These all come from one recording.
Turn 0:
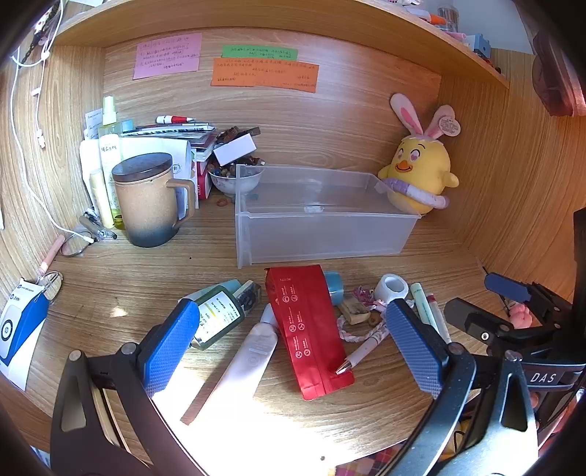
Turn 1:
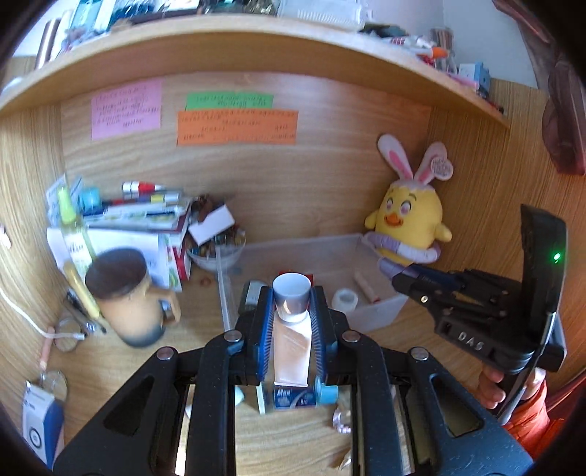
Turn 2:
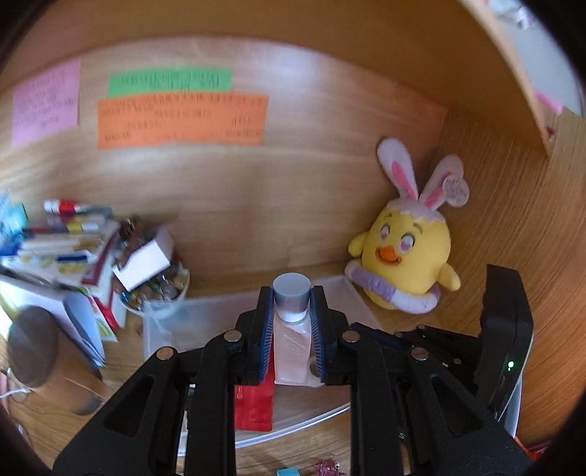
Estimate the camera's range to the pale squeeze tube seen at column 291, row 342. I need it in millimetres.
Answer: Roughly 128 millimeters from the viewpoint.
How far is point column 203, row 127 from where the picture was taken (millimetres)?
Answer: Its depth is about 220 millimeters.
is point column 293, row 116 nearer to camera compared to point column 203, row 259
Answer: yes
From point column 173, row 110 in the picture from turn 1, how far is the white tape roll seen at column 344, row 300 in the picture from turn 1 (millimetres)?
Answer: It comes to 417 millimeters.
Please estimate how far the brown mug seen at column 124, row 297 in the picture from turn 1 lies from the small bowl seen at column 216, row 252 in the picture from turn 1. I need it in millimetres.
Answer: Roughly 153 millimeters in a straight line.
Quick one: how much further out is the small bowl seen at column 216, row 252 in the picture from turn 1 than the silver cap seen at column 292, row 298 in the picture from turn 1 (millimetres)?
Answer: Estimated 203 millimeters.
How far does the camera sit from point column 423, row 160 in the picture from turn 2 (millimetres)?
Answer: Depth: 352 millimeters.
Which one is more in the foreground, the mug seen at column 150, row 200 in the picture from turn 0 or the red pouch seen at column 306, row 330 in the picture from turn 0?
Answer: That's the red pouch.
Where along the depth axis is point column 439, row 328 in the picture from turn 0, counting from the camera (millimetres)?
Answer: Depth: 180 millimeters.
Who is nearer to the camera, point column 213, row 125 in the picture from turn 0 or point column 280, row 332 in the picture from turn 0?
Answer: Point column 280, row 332 in the picture from turn 0 is nearer the lens.
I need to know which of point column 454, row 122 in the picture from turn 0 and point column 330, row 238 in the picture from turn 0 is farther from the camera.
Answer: Point column 454, row 122 in the picture from turn 0 is deeper.
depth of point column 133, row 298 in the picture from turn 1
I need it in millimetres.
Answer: I'd say 198 millimeters.
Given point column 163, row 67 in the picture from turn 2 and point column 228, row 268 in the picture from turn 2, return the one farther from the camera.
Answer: It's point column 228, row 268 in the picture from turn 2.
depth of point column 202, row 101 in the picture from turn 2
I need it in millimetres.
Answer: The camera is 200 millimeters from point column 202, row 101 in the picture from turn 2.
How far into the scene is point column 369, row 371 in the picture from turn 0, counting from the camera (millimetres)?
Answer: That's 177 millimeters.
